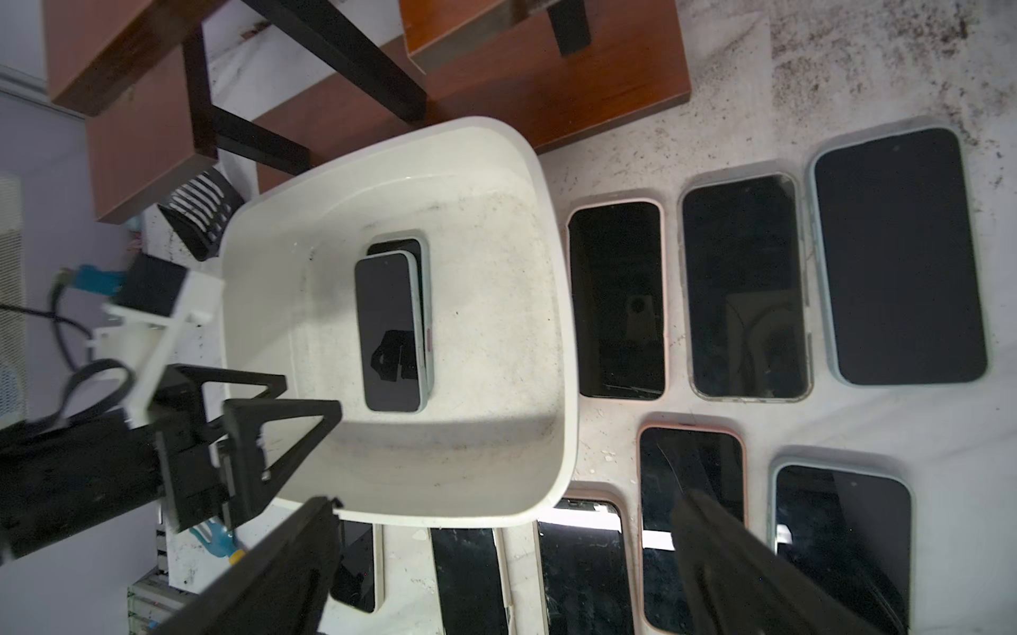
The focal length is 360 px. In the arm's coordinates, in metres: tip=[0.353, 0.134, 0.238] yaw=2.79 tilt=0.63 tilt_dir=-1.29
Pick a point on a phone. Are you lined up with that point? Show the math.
Phone: at (616, 256)
Where the gripper would land if lowered vertically: (607, 388)
Error right in the image ≈ 0.008 m
Error up in the image ≈ 0.101 m
Image right, in the arm's axes = (cos(yaw), sin(yaw)) = (cos(2.79), sin(2.79)) = (-0.939, 0.344)
Image up, in the arm's axes = (-sin(yaw), cos(yaw)) = (-0.344, -0.939)
Move = error right × image right + error up × image up = 0.008 × (-0.939, 0.344) + 0.101 × (-0.344, -0.939) = (-0.042, -0.092) m
Target = tip + move = (0.353, 0.134) + (-0.042, -0.092) = (0.311, 0.042) m
Distance to move = √((-0.042)² + (-0.092)²) = 0.101 m
Lined up (within 0.02 m)? 0.101 ≥ 0.02, so no
